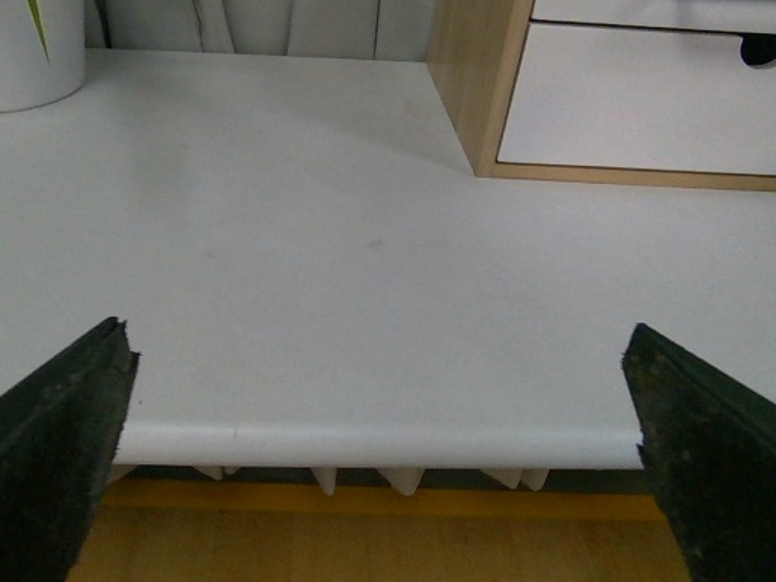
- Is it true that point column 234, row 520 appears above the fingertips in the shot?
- No
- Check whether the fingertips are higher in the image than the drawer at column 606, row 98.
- No
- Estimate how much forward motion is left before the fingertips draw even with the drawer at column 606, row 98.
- 12.6 inches
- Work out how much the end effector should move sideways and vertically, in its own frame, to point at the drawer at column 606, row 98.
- Right 7.4 inches, down 2.4 inches
